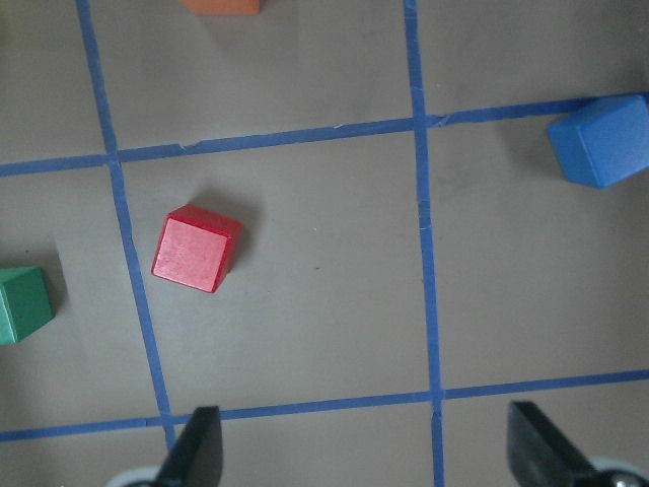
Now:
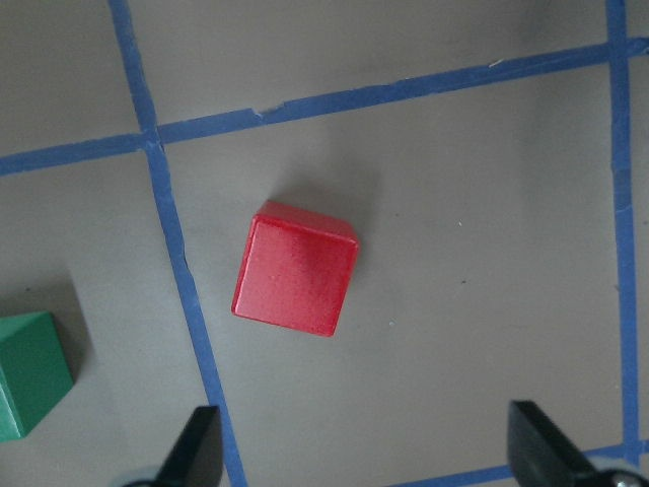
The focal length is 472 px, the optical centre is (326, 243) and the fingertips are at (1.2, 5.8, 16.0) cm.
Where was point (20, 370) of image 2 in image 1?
[18, 301]
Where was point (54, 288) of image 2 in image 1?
[44, 252]
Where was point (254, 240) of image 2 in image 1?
[166, 230]
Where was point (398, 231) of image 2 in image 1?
[274, 231]
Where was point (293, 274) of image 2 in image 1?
[190, 253]
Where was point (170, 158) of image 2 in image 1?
[125, 172]
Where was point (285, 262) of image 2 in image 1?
[185, 245]
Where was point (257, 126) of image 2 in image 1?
[182, 155]
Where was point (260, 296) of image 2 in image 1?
[169, 265]
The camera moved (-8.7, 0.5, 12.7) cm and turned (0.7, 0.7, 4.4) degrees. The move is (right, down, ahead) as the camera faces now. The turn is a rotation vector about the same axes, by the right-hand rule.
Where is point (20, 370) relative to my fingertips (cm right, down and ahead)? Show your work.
Match in image 1: (18, 301)
Lens distortion: small
Without the rotation = (18, 301) rotated by (-0.7, -0.7, -4.4) degrees = (15, 331)
Parallax in y = 331 - 370 = -39 px
Pixels from centre = 331 - 243 = 88 px
Depth = (focal length * move down - pixels from centre * move ahead) / parallax = (472 * 0.5 - 88 * 12.7) / (-39) = (236 - 1117.6) / (-39) = -881.6 / (-39) = 22.6 cm
Right of the camera = (x - centre x) * depth / focal length = (20 - 326) * 22.6 / 472 = -14.7 cm
Down from the camera = (y - centre y) * depth / focal length = (370 - 243) * 22.6 / 472 = 6.1 cm
Offset = (right, down, depth) - fingertips = (-14.7, 6.1, 22.6) - (1.2, 5.8, 16.0) = (-15.9, 0.3, 6.6) cm
Between the fingers? no
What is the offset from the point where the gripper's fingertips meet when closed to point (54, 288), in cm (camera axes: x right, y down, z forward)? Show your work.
Match in image 1: (44, 252)
Lens distortion: small, but the parallax is too slight for a reliable depth
Depth ~ 25.9 cm
Right of the camera = (x - centre x) * depth / focal length = (54 - 326) * 25.9 / 472 = -14.9 cm
Down from the camera = (y - centre y) * depth / focal length = (288 - 243) * 25.9 / 472 = 2.5 cm
Offset = (right, down, depth) - fingertips = (-14.9, 2.5, 25.9) - (1.2, 5.8, 16.0) = (-16.1, -3.3, 9.9) cm
Between the fingers? no
